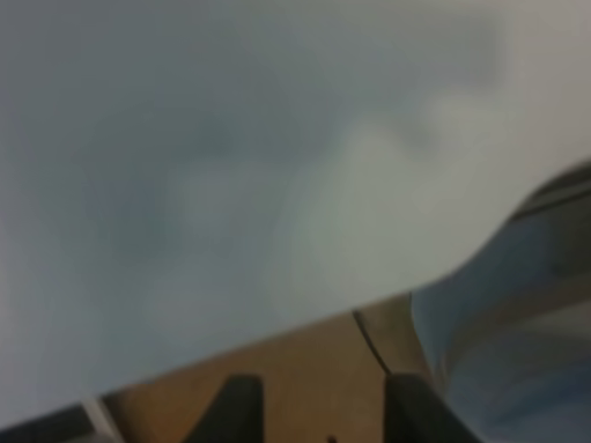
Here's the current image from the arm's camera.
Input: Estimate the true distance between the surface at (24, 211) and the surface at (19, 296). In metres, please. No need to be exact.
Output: roughly 0.03 metres
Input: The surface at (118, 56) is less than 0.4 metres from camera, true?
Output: yep
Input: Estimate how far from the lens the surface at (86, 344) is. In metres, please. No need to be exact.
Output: roughly 0.26 metres
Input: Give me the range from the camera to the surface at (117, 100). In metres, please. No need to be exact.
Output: roughly 0.23 metres
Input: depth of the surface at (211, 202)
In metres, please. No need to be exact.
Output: roughly 0.24 metres
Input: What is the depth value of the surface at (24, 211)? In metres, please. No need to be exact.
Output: roughly 0.24 metres
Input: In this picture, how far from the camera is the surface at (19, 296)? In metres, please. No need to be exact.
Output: roughly 0.25 metres
